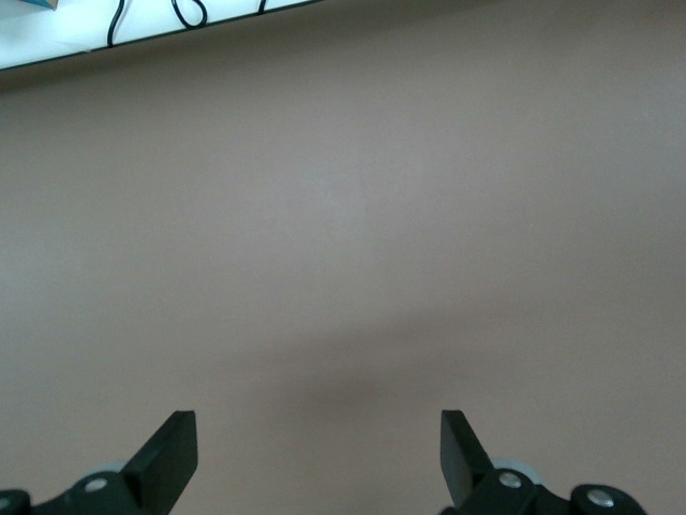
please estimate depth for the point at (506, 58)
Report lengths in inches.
23 in.

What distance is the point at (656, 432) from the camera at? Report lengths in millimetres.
It's about 585 mm away.

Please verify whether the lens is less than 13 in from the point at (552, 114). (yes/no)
no

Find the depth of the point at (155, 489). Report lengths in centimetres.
That's 12 cm.

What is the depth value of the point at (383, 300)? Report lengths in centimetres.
Its depth is about 59 cm.

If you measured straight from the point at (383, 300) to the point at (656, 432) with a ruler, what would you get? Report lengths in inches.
17 in or so.

